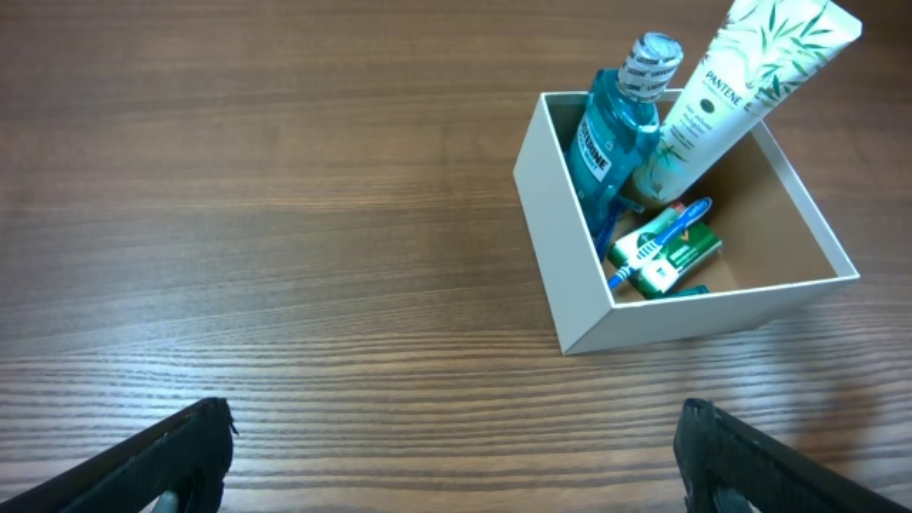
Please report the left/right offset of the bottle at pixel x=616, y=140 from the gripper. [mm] right 113 mm
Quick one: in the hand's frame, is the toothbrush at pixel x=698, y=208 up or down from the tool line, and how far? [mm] down 67 mm
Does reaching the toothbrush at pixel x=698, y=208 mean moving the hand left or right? right
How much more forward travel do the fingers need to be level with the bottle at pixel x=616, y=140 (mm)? 260 mm
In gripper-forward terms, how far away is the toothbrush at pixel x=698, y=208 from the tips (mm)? 313 mm
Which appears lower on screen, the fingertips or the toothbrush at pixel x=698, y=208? the fingertips
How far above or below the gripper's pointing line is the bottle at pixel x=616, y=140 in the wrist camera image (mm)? up 3 mm
